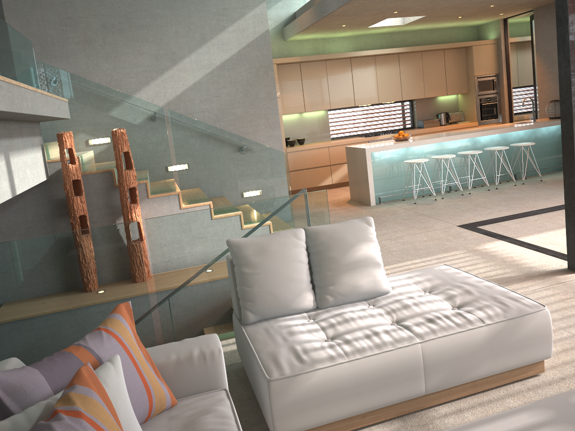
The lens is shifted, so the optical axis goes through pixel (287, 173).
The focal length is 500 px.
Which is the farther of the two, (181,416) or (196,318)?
(196,318)

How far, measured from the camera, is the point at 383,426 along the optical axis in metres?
2.45

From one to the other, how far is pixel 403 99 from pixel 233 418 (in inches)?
350

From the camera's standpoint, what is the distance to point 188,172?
5.53m

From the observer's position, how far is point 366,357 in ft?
7.83

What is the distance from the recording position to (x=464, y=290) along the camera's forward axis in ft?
9.75

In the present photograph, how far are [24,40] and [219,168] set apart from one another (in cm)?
228

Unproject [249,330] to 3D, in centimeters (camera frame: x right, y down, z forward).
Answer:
(-22, 89, 282)

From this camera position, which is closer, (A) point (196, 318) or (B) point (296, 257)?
(B) point (296, 257)

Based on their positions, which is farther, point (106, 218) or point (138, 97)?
point (138, 97)

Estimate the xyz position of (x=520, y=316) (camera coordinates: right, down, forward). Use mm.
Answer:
(1227, 754, 2616)

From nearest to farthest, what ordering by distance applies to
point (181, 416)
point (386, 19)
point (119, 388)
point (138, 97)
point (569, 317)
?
point (119, 388)
point (181, 416)
point (569, 317)
point (138, 97)
point (386, 19)

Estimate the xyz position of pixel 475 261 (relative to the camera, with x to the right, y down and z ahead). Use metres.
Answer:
(1.76, 0.82, 4.66)

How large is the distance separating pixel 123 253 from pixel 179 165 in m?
2.23

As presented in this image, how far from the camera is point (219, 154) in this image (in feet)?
18.4

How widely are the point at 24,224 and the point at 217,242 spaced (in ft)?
8.67

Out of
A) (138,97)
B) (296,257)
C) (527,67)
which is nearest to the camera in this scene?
(296,257)

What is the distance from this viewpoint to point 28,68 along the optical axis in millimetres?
4445

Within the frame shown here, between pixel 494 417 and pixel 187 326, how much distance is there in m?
2.16

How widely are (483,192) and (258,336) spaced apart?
19.6 ft

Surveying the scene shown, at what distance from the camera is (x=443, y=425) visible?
2.41 m

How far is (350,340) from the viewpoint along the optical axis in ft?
8.27

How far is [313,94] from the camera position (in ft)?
31.5
